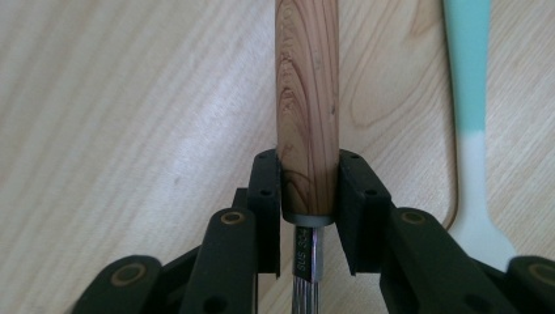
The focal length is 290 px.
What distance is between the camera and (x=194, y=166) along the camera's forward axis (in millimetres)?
118

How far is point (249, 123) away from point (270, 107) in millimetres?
11

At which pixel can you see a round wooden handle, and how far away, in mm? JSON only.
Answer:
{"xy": [308, 98], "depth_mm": 82}

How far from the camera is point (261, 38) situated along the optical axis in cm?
11.2

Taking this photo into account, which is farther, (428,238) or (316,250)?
(316,250)

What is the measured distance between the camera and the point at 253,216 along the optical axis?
0.07m

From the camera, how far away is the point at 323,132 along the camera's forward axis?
0.277ft

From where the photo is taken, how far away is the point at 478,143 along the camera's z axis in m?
0.11

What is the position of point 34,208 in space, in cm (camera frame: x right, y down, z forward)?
(-10.3, 2.2, 11.9)

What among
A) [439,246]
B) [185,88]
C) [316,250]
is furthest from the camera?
[185,88]

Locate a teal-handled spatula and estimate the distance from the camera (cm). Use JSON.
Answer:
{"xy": [469, 98], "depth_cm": 11.1}

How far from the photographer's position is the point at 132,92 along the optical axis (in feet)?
0.37

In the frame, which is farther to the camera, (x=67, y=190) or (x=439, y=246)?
(x=67, y=190)

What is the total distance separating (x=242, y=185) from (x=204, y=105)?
3.6cm

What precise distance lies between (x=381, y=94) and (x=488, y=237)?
0.08m

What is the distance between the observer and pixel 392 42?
0.11 meters

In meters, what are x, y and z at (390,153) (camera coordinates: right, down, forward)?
(0.047, -0.001, 0.118)

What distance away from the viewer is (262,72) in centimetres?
11.4
